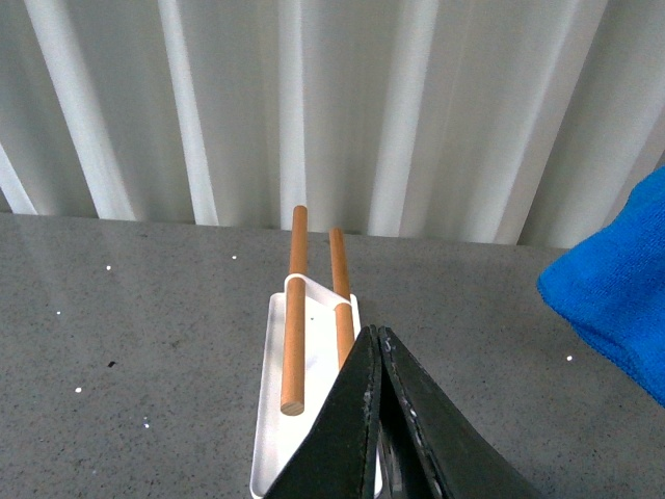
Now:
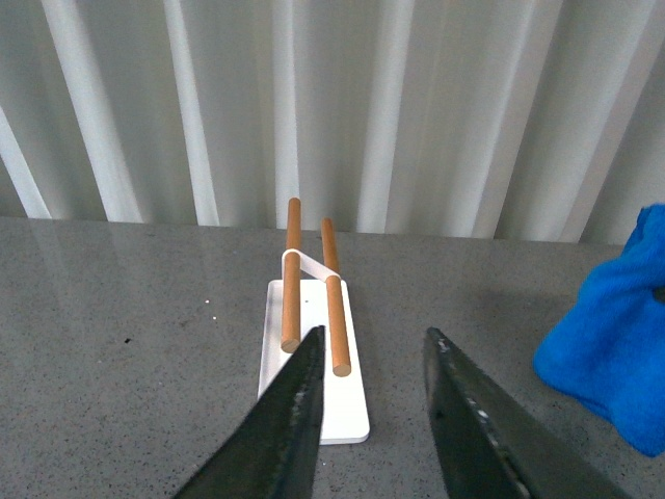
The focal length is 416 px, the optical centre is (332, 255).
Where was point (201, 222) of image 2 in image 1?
[198, 221]
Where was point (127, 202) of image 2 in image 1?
[118, 199]
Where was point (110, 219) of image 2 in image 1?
[101, 217]
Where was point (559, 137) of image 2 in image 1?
[598, 136]
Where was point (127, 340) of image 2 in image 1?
[111, 363]
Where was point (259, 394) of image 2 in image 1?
[257, 441]
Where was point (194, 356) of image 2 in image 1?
[185, 384]
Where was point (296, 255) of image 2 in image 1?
[301, 281]
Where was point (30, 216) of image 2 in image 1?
[15, 211]
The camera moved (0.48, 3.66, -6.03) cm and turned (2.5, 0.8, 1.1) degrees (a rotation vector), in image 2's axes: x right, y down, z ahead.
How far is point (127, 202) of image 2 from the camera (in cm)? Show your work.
In image 1: (118, 199)
Lens distortion: small
Corrected for the turn = (118, 199) rotated by (-2.5, -0.8, -1.1) degrees = (111, 221)
Parallax in y = 221 - 202 = 19 px
Pixels from centre = 221 - 255 = -34 px
Depth = (focal length * move down - pixels from centre * move ahead) / parallax = (416 * 3.66 - (-34) * (-6.03)) / 19 = (1522.56 - 205.02) / 19 = 1317.54 / 19 = 69.3 cm
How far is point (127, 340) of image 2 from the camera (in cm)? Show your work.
In image 1: (111, 363)
Lens distortion: small
Corrected for the turn = (111, 363) rotated by (-2.5, -0.8, -1.1) degrees = (103, 388)
Parallax in y = 388 - 340 = 48 px
Pixels from centre = 388 - 255 = 133 px
Depth = (focal length * move down - pixels from centre * move ahead) / parallax = (416 * 3.66 - 133 * (-6.03)) / 48 = (1522.56 - (-801.99)) / 48 = 2324.55 / 48 = 48.4 cm
